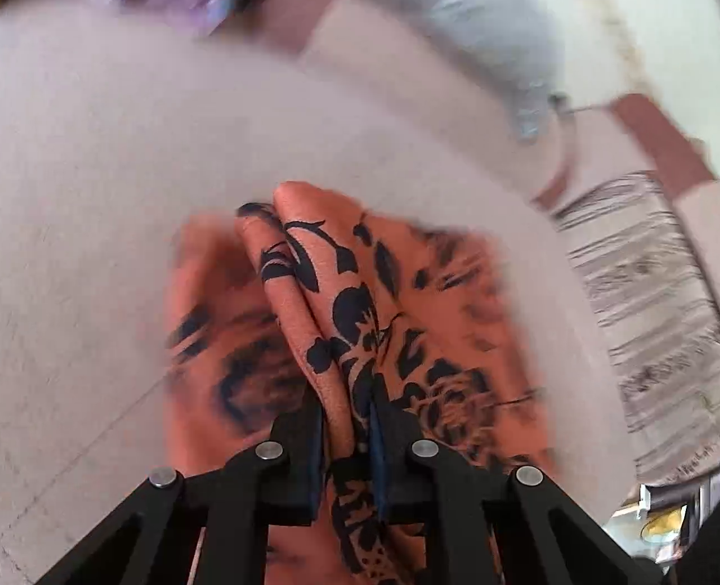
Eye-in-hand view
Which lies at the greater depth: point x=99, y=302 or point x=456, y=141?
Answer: point x=456, y=141
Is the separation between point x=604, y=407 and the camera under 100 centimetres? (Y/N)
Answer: Y
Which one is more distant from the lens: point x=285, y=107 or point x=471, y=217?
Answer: point x=471, y=217
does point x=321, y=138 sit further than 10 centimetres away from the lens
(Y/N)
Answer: Y
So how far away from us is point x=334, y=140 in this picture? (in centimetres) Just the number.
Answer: 30.0
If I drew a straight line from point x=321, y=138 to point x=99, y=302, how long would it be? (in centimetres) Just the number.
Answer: 23.3
